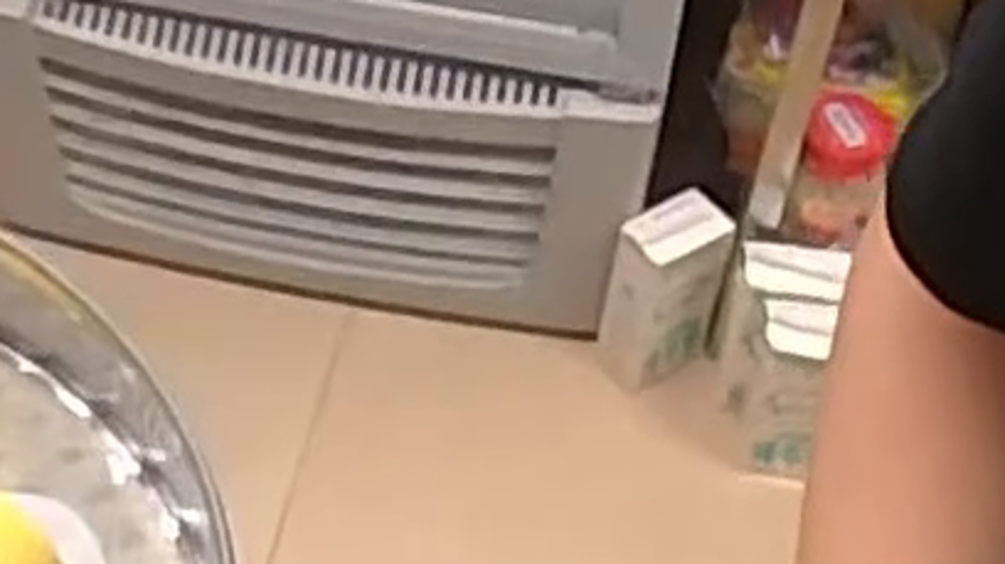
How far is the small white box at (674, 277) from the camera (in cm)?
164.1
